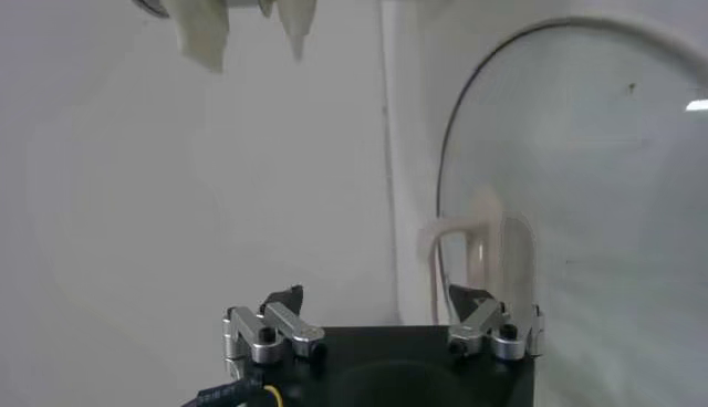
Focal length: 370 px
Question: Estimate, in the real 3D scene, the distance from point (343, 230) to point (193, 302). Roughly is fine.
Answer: Looks like 11 inches.

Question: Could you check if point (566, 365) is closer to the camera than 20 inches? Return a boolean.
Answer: True

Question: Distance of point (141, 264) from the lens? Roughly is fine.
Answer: I'd estimate 22 inches.

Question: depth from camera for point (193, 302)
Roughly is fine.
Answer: 23 inches, roughly.

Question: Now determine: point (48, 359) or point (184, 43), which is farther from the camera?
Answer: That would be point (48, 359).

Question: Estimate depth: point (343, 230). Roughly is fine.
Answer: Looks like 23 inches.

